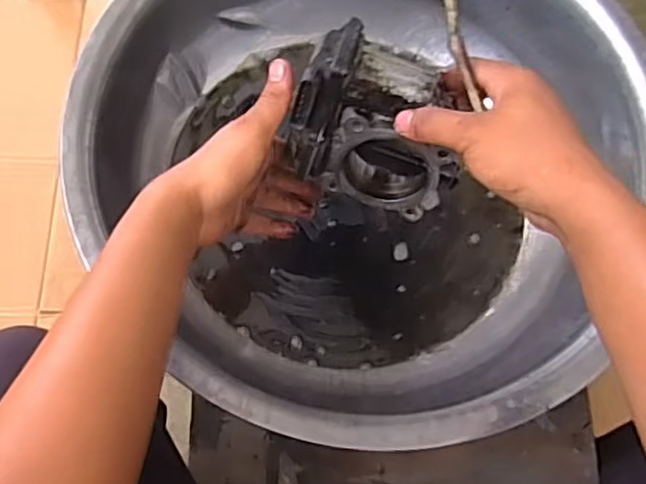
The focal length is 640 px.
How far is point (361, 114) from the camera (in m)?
0.45
